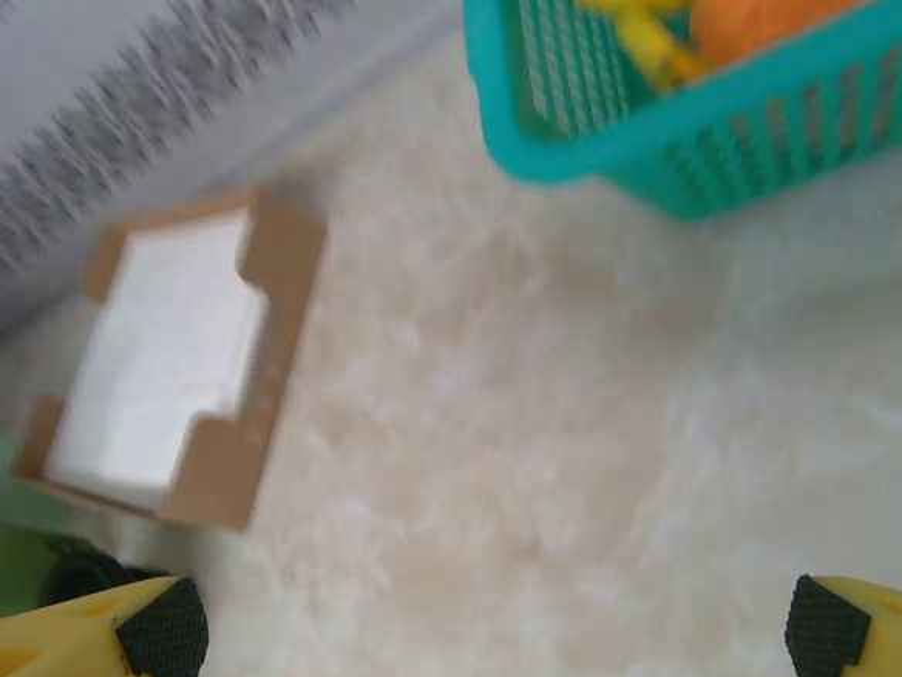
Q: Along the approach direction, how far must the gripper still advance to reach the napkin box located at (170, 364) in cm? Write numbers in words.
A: Thirty centimetres.
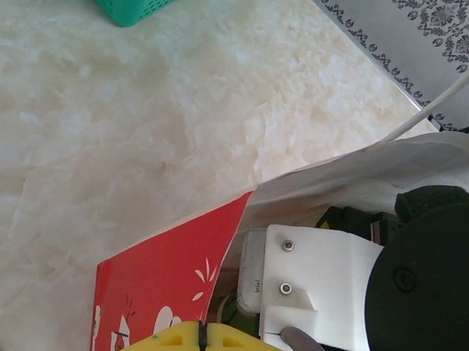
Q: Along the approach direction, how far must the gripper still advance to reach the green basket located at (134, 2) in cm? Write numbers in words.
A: Thirty-four centimetres.
